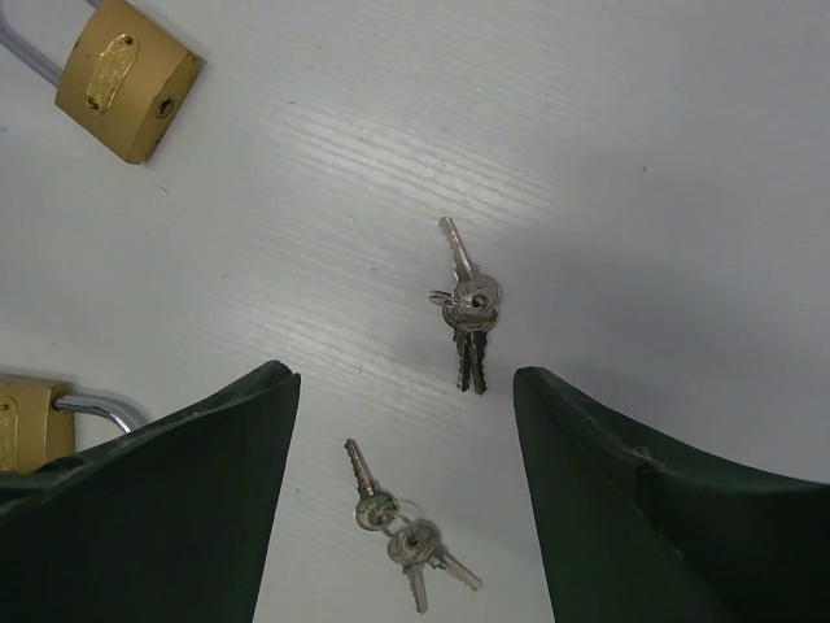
<question>If you packed items into a bag while scanning the picture left to right, would the padlock at [125, 81] go in after the key at [376, 502]?
(A) no (B) yes</question>
<answer>A</answer>
<question>In an upside-down mirrored copy of this picture, flipped only top to bottom, which half holds the padlock at [125, 81]: right or left?
(A) left (B) right</question>
<answer>A</answer>
<question>If the items were listed from top to bottom as they appear in the image, would the padlock at [125, 81] come before the key at [376, 502]?
(A) yes (B) no</question>
<answer>A</answer>
